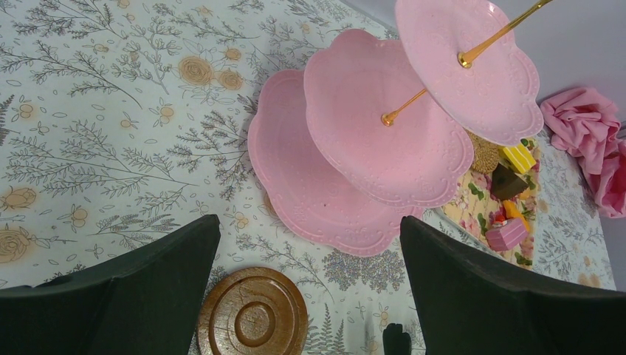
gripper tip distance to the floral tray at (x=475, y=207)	44.7 cm
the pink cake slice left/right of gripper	right
